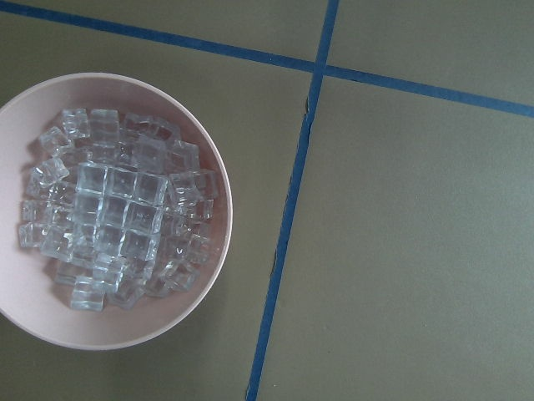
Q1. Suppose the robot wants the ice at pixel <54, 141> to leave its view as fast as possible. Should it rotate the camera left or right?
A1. Right

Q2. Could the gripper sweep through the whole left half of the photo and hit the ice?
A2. Yes

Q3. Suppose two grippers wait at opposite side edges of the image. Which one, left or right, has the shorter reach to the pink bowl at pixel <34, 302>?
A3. Left

